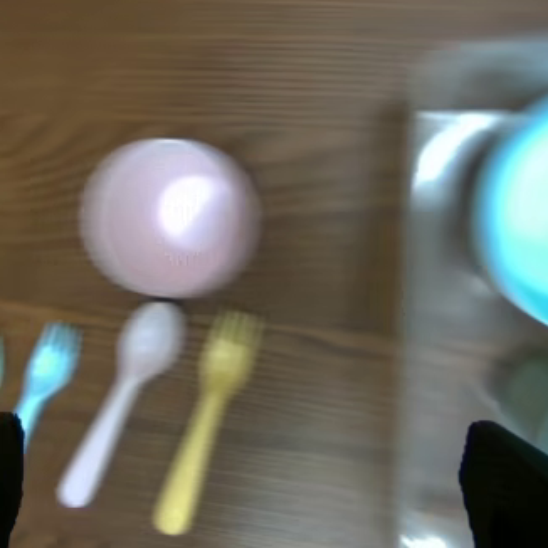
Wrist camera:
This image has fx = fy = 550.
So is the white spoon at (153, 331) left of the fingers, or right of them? left
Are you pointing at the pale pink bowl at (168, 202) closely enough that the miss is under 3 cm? no
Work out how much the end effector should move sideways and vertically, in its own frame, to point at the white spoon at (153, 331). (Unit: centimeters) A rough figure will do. 6 cm left; 13 cm down
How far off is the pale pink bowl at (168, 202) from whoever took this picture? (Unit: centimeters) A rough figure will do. around 26 cm
